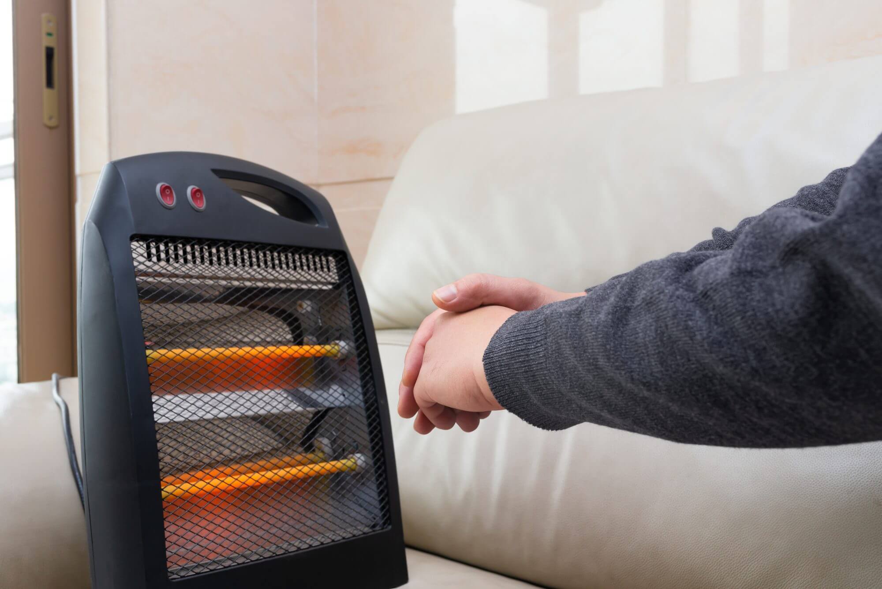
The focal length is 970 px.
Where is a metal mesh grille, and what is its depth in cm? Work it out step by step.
Position in the image: (258, 400)
Opposite edges: (229, 241), (285, 551)
Span in pixels = √((285 − 229)² + (551 − 241)²) = 315 px
Actual span ≈ 27.2 cm
Depth = focal length × actual span / span in pixels = 970 × 27.2 / 315 = 83.8 cm
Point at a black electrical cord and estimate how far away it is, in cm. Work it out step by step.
Position in the image: (68, 436)
Opposite edges: (54, 372), (84, 510)
Span in pixels = √((84 − 54)² + (510 − 372)²) = 141 px
Actual span ≈ 14.1 cm
Depth = focal length × actual span / span in pixels = 970 × 14.1 / 141 = 97.0 cm
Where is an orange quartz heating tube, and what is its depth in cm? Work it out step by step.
Position in the image: (261, 477)
Opposite edges: (162, 493), (363, 461)
Span in pixels = √((363 − 162)² + (493 − 461)²) = 204 px
Actual span ≈ 17.2 cm
Depth = focal length × actual span / span in pixels = 970 × 17.2 / 204 = 81.8 cm
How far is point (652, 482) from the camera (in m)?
0.907
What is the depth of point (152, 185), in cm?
79.0
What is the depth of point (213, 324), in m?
0.831
